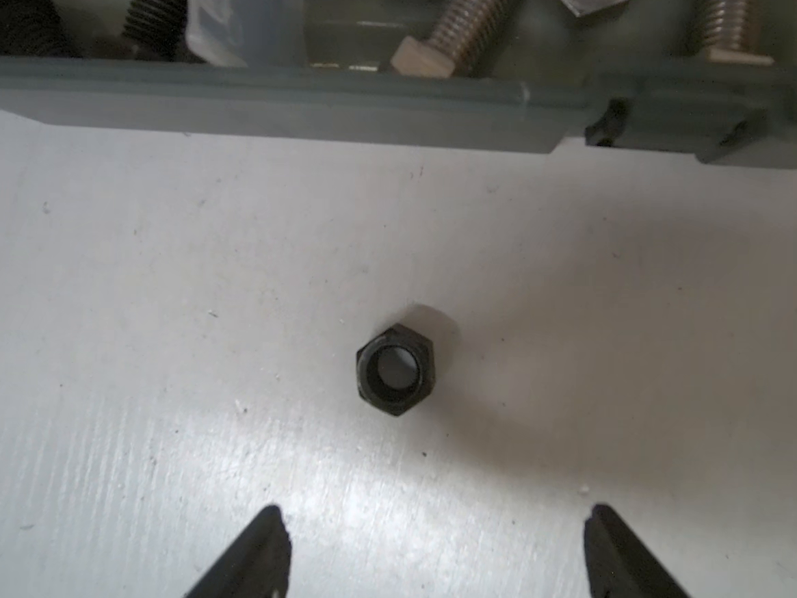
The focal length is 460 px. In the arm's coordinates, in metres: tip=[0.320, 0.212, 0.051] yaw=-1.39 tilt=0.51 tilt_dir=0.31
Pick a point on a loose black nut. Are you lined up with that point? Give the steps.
Loose black nut: at (395, 374)
Going straight down, the gripper lands at: (441, 467)
Gap right in the picture ≈ -0.013 m
Gap up in the picture ≈ 0.026 m
Picture right, in the arm's axes = (cos(yaw), sin(yaw)) = (cos(-1.39), sin(-1.39)) = (0.180, -0.984)
Picture up, in the arm's axes = (-sin(yaw), cos(yaw)) = (0.984, 0.180)
Move = gap right × picture right + gap up × picture up = -0.013 × (0.180, -0.984) + 0.026 × (0.984, 0.180) = (0.023, 0.017) m
New position = tip + move = (0.320, 0.212) + (0.023, 0.017) = (0.343, 0.229) m
Length of the move = √(0.023² + 0.017²) = 0.029 m
Lined up (within 0.02 m)? 0.029 ≥ 0.02, so no
